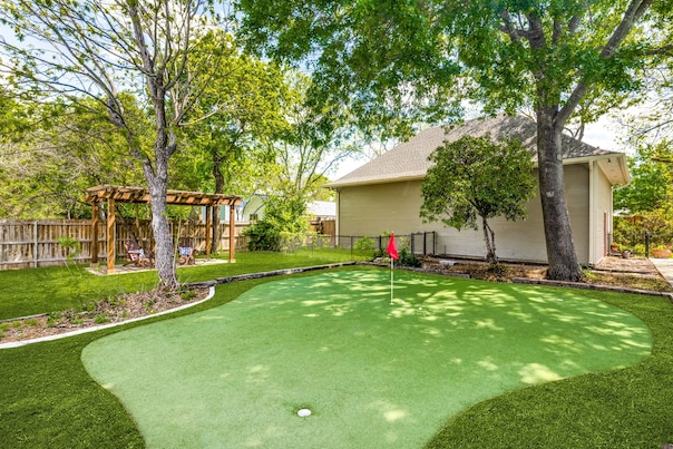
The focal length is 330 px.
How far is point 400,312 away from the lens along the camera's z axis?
5.32 meters

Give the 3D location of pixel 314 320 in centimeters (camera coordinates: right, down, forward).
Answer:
(-33, 145, 499)

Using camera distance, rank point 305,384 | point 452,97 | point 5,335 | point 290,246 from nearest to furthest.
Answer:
point 305,384 → point 5,335 → point 452,97 → point 290,246

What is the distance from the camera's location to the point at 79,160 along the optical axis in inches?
461

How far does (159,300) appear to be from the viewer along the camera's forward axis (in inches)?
236

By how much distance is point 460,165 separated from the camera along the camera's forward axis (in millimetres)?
8756

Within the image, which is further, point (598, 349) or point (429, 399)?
point (598, 349)

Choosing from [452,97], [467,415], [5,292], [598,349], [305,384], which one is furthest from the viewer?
[452,97]

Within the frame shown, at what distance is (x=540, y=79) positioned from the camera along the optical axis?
614 centimetres

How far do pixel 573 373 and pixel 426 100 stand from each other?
761 centimetres

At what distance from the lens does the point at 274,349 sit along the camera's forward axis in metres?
3.87

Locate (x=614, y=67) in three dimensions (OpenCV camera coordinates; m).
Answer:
(4.46, -2.52, 5.22)

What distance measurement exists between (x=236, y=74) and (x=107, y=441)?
887 centimetres

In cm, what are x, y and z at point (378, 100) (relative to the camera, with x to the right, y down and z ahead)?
(106, -314, 838)

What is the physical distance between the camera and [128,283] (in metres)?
7.99

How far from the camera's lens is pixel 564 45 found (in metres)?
5.89

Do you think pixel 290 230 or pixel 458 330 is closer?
pixel 458 330

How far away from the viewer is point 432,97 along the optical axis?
893 cm

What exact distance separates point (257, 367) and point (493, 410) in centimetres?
221

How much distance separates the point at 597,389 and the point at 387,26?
621 cm

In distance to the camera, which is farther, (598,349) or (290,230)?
(290,230)

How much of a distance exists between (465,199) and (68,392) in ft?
28.6

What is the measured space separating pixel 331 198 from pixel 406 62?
3184cm
